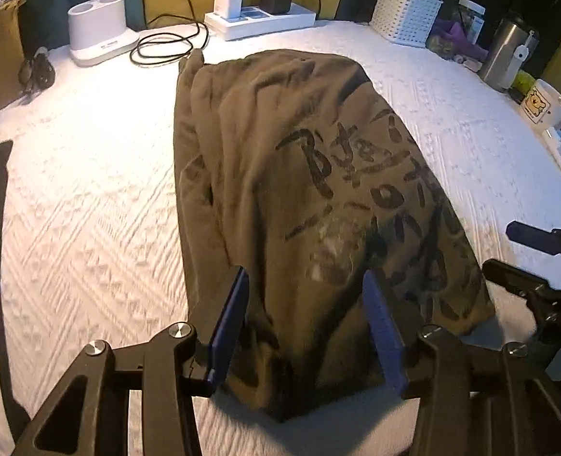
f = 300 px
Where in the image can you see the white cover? x=82, y=190
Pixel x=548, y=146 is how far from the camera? Roughly 13.7 inches.
